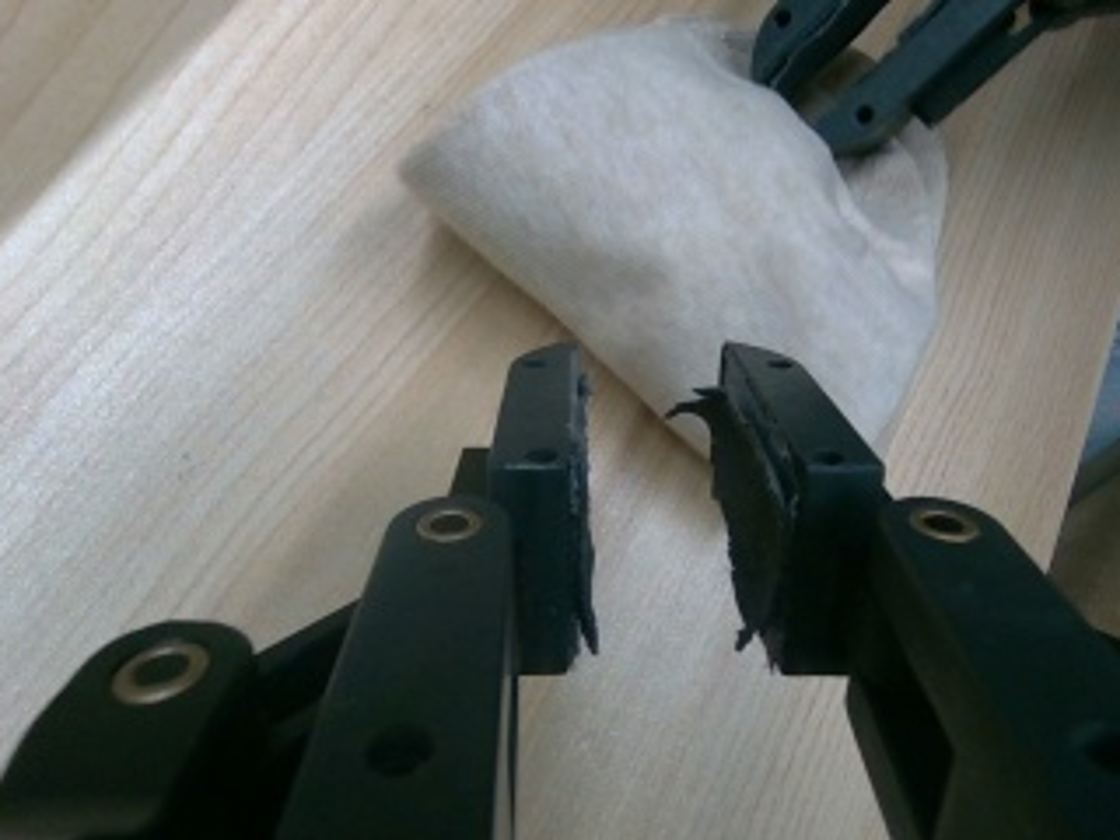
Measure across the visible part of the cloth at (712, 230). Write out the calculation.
Real size ≈ 8.7 cm
Opposite edges: (467, 107), (930, 339)
Apparent size = √((930 - 467)² + (339 - 107)²) = 518 px
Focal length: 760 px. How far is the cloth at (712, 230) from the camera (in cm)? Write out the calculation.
Distance from the camera = focal length · real size / apparent size = 760 · 8.7 / 518 = 12.8 cm
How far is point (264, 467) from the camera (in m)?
0.13
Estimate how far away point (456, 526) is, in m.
0.08
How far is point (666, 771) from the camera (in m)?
0.13
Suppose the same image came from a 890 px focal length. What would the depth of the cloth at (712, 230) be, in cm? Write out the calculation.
Distance from the camera = focal length · real size / apparent size = 890 · 8.7 / 518 = 14.9 cm
